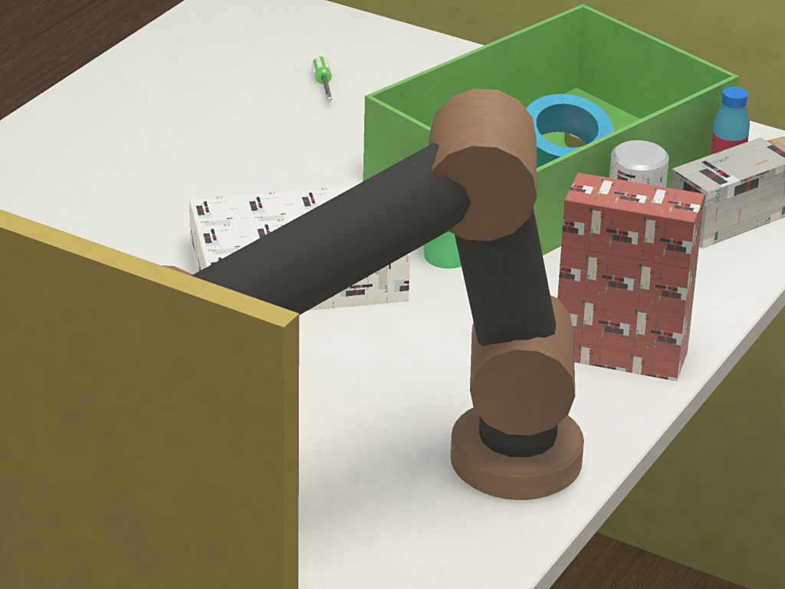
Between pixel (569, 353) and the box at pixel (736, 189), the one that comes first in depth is pixel (569, 353).
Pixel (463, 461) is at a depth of 2.4 meters.
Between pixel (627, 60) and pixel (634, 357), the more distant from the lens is pixel (627, 60).
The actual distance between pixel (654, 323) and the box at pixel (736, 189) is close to 0.3 meters.
